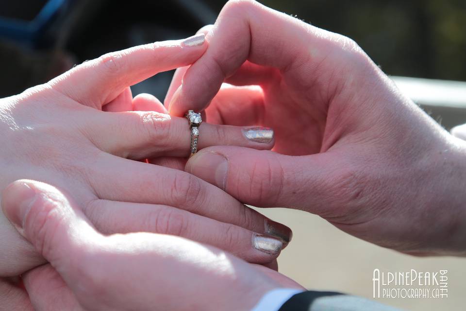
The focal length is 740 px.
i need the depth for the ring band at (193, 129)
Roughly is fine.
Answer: 32 cm
